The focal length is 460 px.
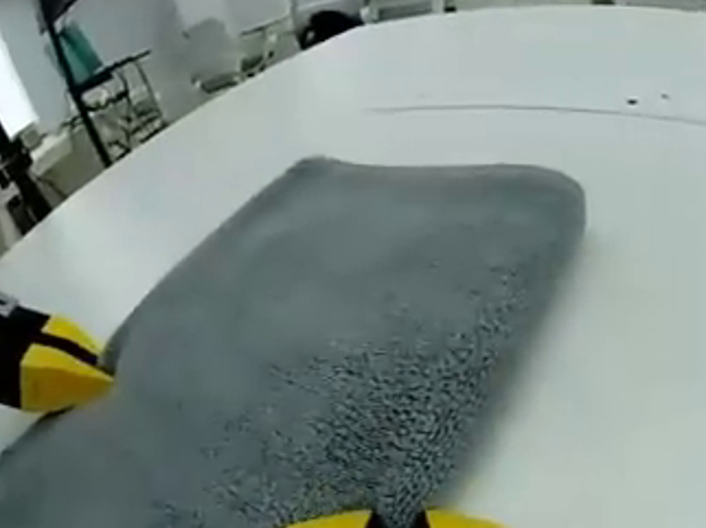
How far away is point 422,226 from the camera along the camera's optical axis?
202mm

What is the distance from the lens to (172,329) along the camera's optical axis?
7.86 inches

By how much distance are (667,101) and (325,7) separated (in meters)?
2.96

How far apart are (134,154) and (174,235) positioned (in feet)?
1.40

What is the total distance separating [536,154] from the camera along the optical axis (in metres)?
0.28

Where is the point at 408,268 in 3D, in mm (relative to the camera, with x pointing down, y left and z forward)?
(2, -22, 181)

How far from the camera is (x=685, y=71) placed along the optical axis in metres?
0.35

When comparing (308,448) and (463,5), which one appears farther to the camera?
(463,5)

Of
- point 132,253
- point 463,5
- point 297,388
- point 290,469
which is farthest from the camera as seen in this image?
point 463,5

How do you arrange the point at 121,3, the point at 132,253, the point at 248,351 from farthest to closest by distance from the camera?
the point at 121,3, the point at 132,253, the point at 248,351

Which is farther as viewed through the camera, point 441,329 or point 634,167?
point 634,167

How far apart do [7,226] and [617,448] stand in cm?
218.6

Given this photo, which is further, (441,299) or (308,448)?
(441,299)

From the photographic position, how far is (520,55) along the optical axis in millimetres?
486

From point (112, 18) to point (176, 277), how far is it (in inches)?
196.06

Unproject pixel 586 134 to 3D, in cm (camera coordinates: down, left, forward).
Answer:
(-9.3, -15.9, 28.2)

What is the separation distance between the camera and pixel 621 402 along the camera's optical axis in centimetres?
12.7

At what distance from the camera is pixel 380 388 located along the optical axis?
0.457 ft

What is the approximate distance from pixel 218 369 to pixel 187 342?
0.03m

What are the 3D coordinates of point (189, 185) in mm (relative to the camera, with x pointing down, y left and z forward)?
(-79, 160, 431)

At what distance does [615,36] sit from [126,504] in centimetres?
68.9

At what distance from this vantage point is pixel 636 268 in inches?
6.78

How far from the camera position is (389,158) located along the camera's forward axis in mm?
331
